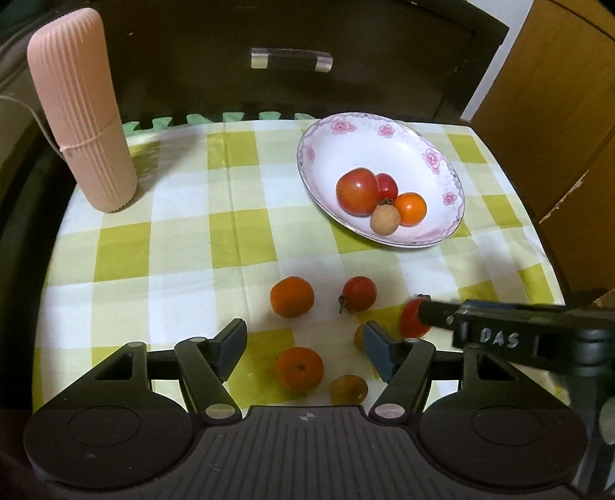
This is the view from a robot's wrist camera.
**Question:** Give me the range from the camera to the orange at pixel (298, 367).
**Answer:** Somewhere near 18.3 cm.

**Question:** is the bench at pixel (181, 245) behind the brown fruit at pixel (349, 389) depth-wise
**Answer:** Yes.

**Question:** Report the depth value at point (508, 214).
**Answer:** The depth is 32.3 cm.

